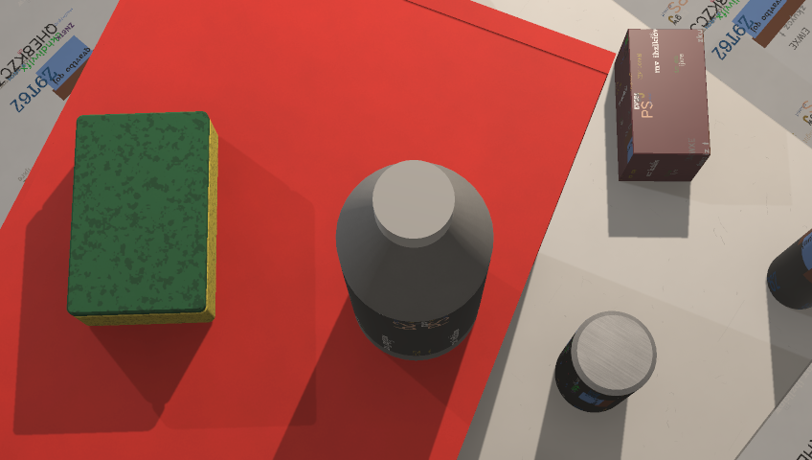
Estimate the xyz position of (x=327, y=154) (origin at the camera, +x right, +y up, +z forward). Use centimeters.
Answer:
(-4.2, 4.0, 60.1)

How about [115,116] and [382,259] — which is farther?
[115,116]

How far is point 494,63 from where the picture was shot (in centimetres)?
61.4

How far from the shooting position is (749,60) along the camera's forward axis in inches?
70.22

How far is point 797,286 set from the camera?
3.124 ft

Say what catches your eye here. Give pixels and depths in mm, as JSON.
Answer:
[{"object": "bottle", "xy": [415, 257], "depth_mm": 434}, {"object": "can", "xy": [605, 361], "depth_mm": 877}]

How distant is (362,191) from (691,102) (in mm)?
592

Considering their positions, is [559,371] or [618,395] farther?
[559,371]

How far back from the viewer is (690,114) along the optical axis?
979 mm

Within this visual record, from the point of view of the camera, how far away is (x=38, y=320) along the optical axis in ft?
1.90

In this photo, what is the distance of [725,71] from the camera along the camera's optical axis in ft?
5.84

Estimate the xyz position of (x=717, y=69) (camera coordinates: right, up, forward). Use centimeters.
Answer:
(48.6, 25.0, 178.1)

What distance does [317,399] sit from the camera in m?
0.57

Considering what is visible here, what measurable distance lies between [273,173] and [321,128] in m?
0.04

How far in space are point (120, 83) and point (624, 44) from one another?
0.54 metres

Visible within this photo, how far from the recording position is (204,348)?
1.884 feet

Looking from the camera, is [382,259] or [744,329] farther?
[744,329]

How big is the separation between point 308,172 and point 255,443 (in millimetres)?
142
